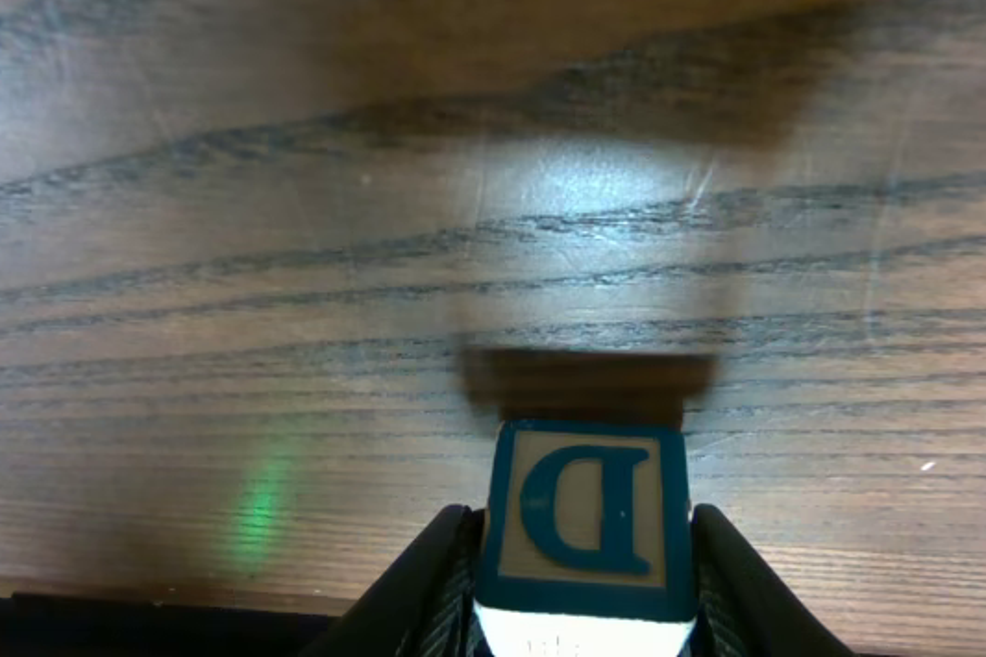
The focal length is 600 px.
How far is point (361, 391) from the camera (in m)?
0.095
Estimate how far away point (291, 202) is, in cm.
6.6
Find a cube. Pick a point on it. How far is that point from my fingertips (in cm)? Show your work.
Where the fingertips would meet: pixel (561, 538), depth ≈ 9.5 cm
Cube: pixel (587, 589), depth ≈ 8.0 cm
Ahead = object depth − fingertip depth = 8.0 − 9.5 = -1.5 cm
Right of the fingertips ≈ 0.4 cm
Down from the fingertips ≈ 0.1 cm
Total distance = √(ahead² + right² + down²) = √((-1.5)² + 0.4² + 0.1²) = 1.6 cm
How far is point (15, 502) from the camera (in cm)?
14.1
